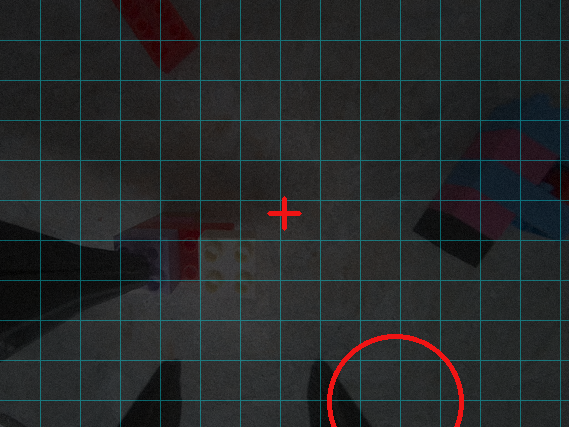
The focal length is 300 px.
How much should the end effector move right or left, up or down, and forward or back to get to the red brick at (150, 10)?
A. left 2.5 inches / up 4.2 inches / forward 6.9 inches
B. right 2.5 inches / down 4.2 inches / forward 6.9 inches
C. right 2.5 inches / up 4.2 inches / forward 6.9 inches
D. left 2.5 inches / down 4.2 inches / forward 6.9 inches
A. left 2.5 inches / up 4.2 inches / forward 6.9 inches
